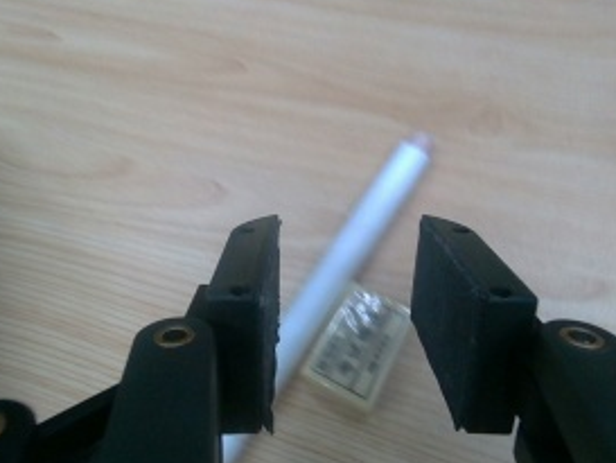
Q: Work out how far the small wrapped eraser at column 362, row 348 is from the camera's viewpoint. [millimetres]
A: 140 millimetres
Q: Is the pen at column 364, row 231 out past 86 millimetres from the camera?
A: yep
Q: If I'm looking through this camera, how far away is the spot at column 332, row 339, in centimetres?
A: 14.2 centimetres
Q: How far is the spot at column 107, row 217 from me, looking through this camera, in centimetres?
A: 18.2 centimetres
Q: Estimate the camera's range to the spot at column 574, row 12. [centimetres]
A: 21.6 centimetres
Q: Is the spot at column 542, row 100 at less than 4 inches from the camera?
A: nope
